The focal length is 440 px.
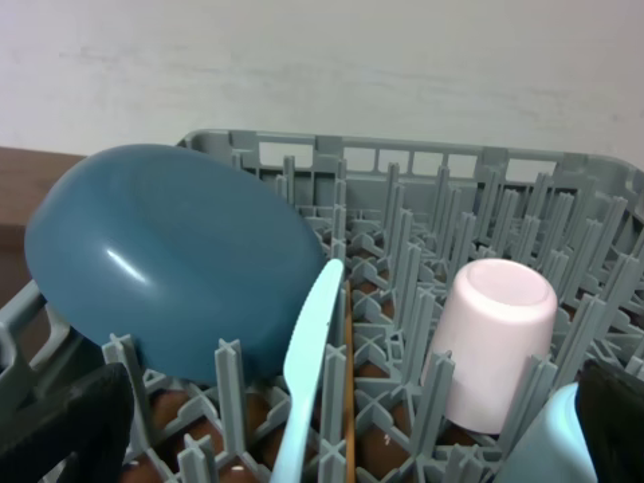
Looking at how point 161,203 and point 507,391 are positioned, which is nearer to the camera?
point 507,391

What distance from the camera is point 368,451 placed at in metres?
0.261

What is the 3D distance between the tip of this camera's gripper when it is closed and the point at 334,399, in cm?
13.7

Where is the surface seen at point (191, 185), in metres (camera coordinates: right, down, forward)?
(-0.087, -0.037, 0.299)

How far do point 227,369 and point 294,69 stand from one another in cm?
43.5

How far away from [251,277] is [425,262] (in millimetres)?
219

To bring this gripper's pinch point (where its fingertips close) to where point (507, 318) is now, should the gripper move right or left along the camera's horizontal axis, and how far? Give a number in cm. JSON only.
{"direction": "right", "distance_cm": 9.0}

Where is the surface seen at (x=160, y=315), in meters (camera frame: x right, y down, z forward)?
(-0.082, 0.038, 0.228)

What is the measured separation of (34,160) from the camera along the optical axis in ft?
2.120

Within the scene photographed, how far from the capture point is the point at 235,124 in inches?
23.62

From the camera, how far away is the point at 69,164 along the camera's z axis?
0.637 metres

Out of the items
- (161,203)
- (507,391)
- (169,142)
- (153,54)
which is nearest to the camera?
(507,391)

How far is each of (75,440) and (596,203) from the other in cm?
53.3

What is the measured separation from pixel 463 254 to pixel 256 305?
0.213 m

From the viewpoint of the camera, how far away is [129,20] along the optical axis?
0.561m

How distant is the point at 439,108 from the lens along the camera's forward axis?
540mm

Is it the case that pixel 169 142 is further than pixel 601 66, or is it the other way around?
pixel 169 142

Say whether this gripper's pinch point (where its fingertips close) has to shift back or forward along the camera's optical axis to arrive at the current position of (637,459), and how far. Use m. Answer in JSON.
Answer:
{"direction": "back", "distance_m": 0.025}

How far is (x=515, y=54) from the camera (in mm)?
498

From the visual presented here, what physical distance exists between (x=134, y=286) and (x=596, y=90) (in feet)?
1.803

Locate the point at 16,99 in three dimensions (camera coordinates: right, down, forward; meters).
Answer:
(-0.429, -0.200, 0.643)

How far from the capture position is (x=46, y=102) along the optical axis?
637 mm

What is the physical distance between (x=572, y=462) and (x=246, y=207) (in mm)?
240

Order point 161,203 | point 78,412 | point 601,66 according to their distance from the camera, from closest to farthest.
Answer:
point 78,412
point 161,203
point 601,66

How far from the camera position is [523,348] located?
0.735 ft

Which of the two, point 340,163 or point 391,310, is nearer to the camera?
point 391,310

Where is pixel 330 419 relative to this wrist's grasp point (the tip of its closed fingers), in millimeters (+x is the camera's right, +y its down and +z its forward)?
(-2, 59, 135)
